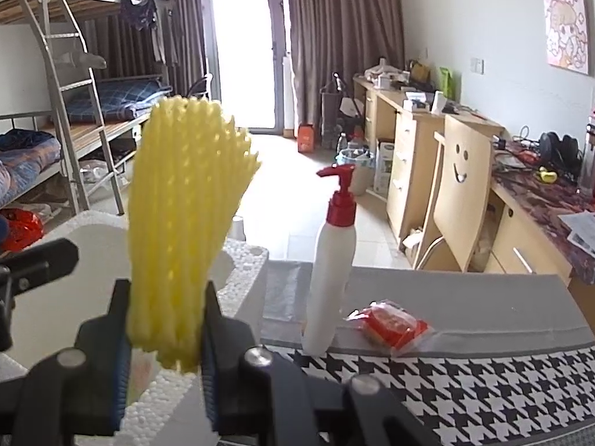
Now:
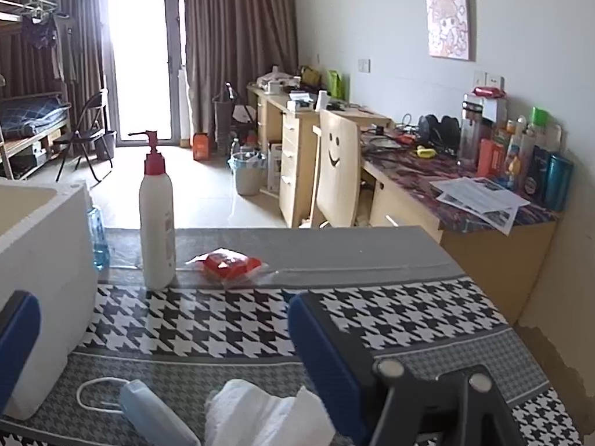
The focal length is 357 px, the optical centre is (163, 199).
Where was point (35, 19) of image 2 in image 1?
[134, 0]
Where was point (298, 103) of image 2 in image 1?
[414, 103]
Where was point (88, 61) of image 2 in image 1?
[190, 44]
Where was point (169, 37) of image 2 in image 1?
[273, 22]
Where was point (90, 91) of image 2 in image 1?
[192, 75]
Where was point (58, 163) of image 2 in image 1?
hidden
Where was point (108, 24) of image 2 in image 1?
[210, 6]
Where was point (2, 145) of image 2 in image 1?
[102, 129]
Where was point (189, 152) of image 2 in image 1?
[293, 143]
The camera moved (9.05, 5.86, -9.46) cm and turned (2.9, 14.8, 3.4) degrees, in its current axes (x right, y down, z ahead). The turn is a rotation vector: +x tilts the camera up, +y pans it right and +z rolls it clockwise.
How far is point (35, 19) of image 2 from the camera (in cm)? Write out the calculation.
Same point in image 1: (134, 0)
Lens distortion: too large to triangulate
Estimated depth: about 263.9 cm
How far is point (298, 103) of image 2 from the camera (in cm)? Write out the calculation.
Same point in image 1: (414, 103)
Lens distortion: too large to triangulate
Estimated depth: about 179.4 cm
